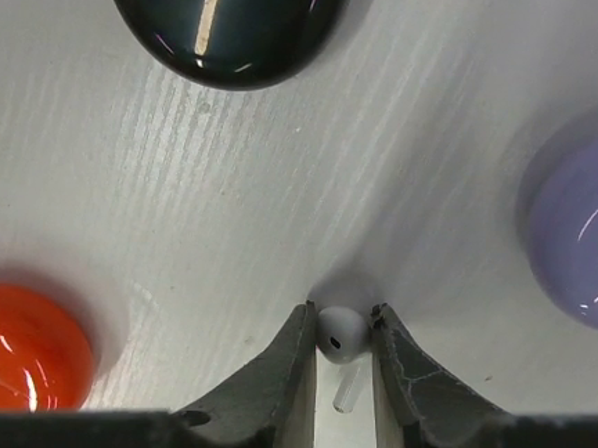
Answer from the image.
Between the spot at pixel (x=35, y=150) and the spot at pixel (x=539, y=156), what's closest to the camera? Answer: The spot at pixel (x=539, y=156).
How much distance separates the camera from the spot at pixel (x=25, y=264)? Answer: 16.1 cm.
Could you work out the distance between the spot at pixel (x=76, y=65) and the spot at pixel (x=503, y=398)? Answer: 14.5 cm.
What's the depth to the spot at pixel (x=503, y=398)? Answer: 15.2 cm.
